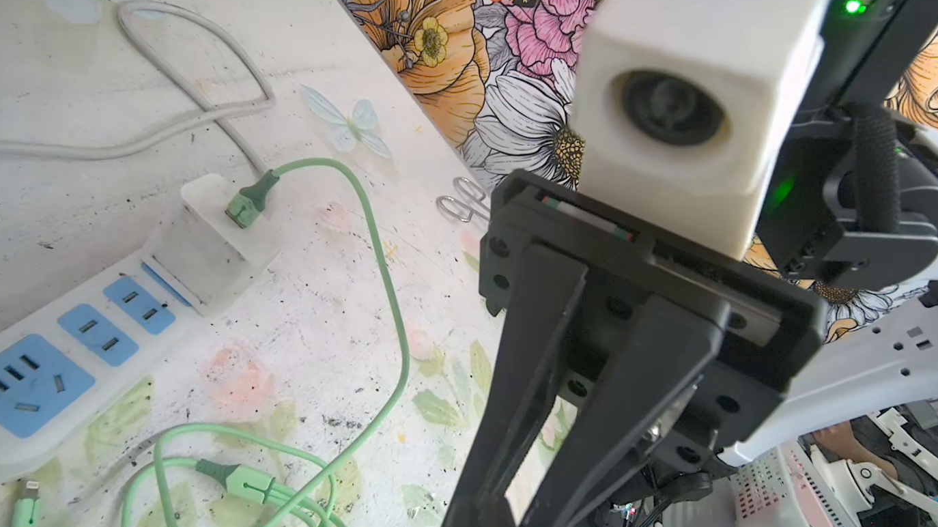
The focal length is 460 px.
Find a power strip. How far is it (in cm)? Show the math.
Pixel: (5, 403)
Edges: (48, 304), (119, 397)
Apparent size = √((119 - 48)² + (397 - 304)²) = 117 px
Physical size ≈ 5.4 cm
Depth = focal length · physical size / apparent size = 460 · 5.4 / 117 = 21.2 cm
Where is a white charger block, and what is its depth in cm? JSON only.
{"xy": [210, 255], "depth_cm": 25.0}
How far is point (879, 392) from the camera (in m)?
0.360
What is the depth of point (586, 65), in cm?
9.2
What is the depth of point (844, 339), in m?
0.389
